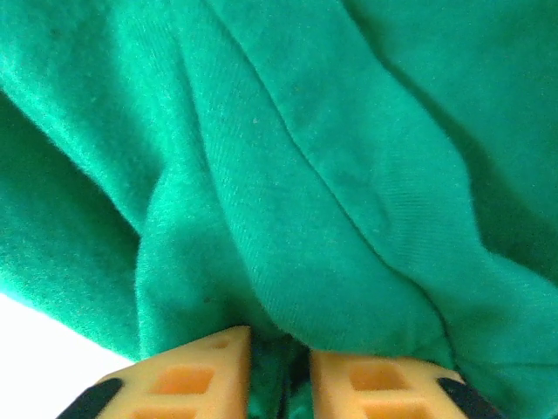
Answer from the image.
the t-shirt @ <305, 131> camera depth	7 centimetres
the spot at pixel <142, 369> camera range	7 centimetres
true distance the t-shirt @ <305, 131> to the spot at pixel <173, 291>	4 centimetres
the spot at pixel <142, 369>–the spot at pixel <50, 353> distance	10 centimetres
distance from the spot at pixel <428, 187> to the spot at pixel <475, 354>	4 centimetres
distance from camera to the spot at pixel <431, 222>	7 centimetres
